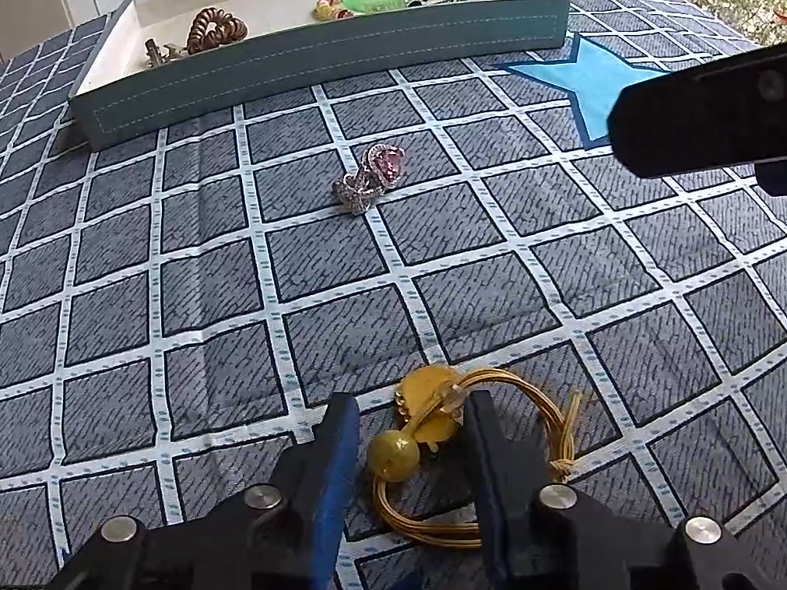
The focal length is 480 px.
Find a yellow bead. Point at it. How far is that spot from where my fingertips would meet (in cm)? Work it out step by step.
Where the fingertips would meet: at (410, 407), depth ≈ 13.1 cm
Yellow bead: at (390, 454), depth ≈ 11.2 cm
Forward = object depth − fingertip depth = 11.2 − 13.1 = -1.9 cm
Right of the fingertips ≈ -0.5 cm
Down from the fingertips ≈ 0.7 cm
Total distance = √(forward² + right² + down²) = √((-1.9)² + (-0.5)² + 0.7²) = 2.1 cm
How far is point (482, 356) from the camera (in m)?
0.140
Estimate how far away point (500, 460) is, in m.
0.091
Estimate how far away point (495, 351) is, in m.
0.141
